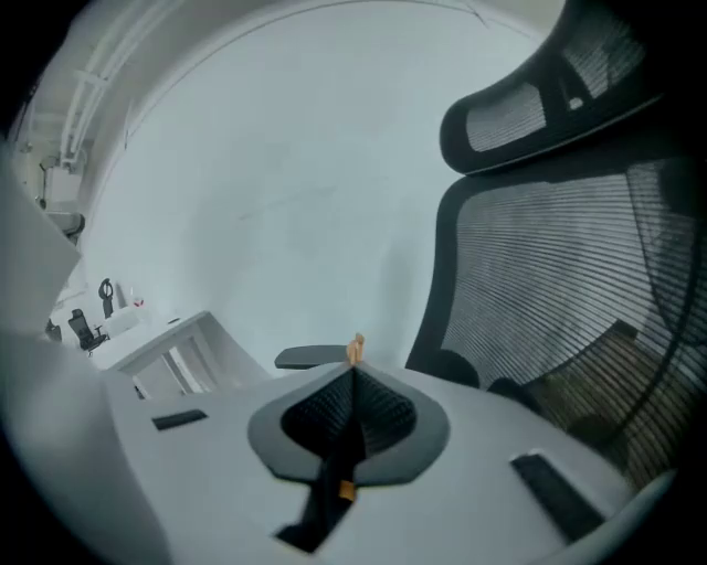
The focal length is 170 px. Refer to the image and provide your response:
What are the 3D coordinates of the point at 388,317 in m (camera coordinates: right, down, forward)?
(0.122, 0.124, 0.535)

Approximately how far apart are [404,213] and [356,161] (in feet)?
0.68

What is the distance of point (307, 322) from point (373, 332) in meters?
0.23

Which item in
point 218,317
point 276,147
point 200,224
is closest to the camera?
point 276,147

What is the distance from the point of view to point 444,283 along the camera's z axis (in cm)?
32.4

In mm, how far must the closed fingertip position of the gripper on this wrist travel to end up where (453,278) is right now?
303

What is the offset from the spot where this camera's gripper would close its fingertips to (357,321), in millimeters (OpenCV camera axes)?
(27, 88, 441)

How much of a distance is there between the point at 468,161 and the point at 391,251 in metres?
0.31

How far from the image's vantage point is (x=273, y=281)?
535 millimetres

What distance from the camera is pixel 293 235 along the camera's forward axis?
0.49 m

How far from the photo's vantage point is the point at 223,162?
43.5cm

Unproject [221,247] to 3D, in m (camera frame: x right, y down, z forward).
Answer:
(-0.481, -0.119, 0.519)

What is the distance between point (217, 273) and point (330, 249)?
470mm

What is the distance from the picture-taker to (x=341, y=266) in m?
0.50

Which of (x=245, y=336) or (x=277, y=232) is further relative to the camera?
(x=245, y=336)

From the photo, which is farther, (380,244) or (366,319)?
(366,319)

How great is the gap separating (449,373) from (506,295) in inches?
5.91

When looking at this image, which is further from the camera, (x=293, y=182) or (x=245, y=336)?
(x=245, y=336)

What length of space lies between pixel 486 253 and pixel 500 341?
0.13 meters

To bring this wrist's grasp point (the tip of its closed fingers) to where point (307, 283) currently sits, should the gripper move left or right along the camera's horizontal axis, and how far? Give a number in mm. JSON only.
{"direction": "left", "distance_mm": 134}

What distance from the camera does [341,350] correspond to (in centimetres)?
45.7

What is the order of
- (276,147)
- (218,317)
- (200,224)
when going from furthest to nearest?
(218,317) → (200,224) → (276,147)

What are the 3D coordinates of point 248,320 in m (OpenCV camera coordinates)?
(-0.408, 0.161, 0.587)

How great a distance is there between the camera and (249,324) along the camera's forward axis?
1.941ft

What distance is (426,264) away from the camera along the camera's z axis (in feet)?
1.58

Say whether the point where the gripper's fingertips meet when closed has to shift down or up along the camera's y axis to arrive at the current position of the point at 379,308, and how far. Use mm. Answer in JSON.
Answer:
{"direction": "down", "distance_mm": 40}

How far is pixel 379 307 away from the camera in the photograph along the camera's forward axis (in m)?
0.53
